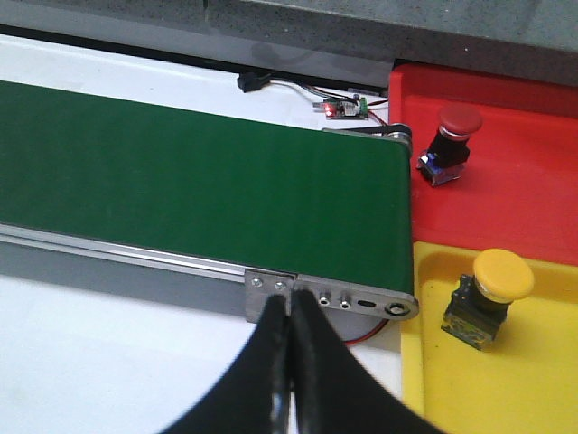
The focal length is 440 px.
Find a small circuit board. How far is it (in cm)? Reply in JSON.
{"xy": [336, 108], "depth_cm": 51.4}
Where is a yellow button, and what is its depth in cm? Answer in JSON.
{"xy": [504, 276], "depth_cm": 28.6}
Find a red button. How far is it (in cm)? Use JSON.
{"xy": [461, 117], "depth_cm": 39.0}
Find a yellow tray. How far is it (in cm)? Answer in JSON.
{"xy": [517, 386], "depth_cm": 31.6}
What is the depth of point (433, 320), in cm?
34.8
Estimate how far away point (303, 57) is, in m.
0.536
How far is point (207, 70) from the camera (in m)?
0.559
